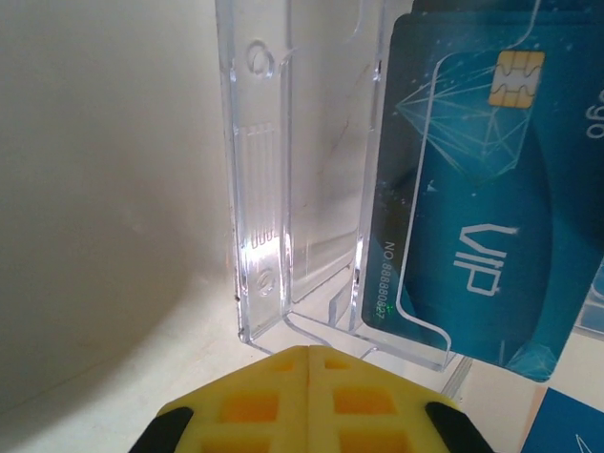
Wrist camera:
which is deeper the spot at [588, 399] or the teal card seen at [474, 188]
The spot at [588, 399] is deeper.
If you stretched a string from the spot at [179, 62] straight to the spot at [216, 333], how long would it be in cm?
approx 7.0 cm
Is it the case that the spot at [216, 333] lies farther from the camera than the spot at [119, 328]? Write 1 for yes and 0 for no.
1
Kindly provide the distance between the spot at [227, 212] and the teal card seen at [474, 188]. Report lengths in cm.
Just about 6.1 cm.
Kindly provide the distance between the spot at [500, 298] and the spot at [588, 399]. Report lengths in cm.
The distance is about 72.3 cm.
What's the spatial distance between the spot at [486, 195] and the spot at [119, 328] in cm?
Best guess: 8.9 cm.
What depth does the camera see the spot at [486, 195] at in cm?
Its depth is about 8.9 cm.
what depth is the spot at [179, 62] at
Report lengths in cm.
Around 7.3 cm.
